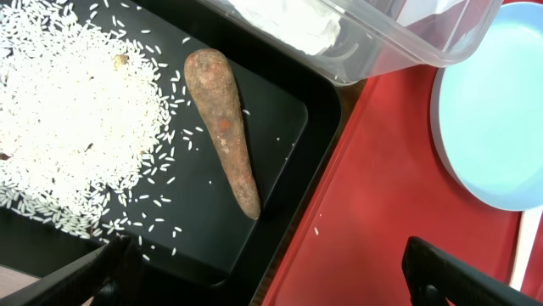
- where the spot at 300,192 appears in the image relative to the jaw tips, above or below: above
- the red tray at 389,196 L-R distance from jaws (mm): 105 to the right
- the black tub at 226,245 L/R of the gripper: left
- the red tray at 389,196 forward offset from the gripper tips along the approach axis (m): 0.13
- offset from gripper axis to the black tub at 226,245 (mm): 34 to the left, 87 down
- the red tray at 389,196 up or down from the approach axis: down
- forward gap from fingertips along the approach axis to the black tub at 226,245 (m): 0.09
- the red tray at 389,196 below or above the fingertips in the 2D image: above
